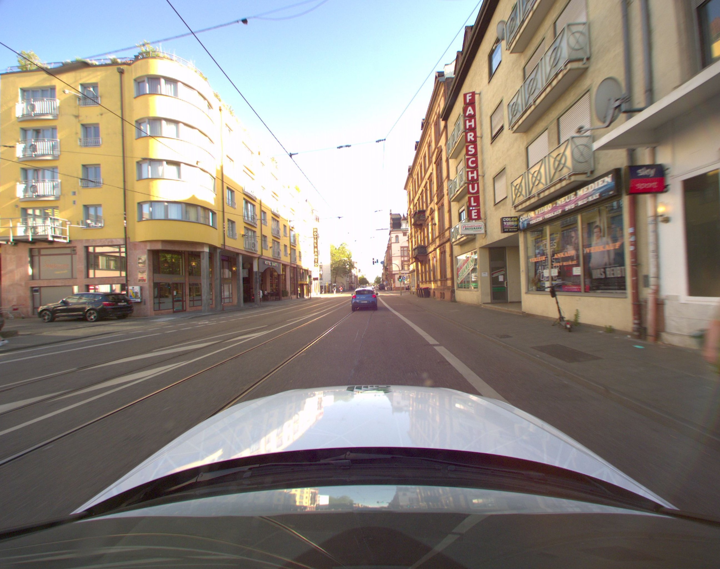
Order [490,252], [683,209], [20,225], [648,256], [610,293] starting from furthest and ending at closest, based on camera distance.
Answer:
[20,225] → [490,252] → [610,293] → [648,256] → [683,209]

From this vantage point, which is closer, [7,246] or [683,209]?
[683,209]

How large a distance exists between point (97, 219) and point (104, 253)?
2631 millimetres

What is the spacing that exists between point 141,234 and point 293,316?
11904 millimetres

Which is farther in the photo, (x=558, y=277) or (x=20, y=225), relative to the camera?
(x=20, y=225)

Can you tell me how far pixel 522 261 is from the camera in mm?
10317

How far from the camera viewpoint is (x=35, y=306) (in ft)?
60.5

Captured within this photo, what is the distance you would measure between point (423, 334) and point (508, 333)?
2.38 meters

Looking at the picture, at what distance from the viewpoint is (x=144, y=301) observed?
18031 millimetres

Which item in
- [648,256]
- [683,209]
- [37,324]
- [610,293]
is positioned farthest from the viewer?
[37,324]

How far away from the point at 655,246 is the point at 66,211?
2938cm

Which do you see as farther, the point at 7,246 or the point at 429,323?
the point at 7,246

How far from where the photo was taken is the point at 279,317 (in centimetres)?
1547

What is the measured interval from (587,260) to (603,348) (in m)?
3.43

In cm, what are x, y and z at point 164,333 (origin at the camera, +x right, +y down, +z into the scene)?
(-846, 210, 1134)

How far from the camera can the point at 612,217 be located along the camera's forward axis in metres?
6.85

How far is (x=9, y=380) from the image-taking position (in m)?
5.39

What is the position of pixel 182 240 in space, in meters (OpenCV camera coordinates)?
(-12.29, -2.83, 18.18)

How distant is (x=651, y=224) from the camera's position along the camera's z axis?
5405 millimetres

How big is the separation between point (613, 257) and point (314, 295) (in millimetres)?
49160

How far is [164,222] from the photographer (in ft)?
58.2

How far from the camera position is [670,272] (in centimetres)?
514

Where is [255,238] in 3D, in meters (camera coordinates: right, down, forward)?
(-11.39, -4.59, 28.15)
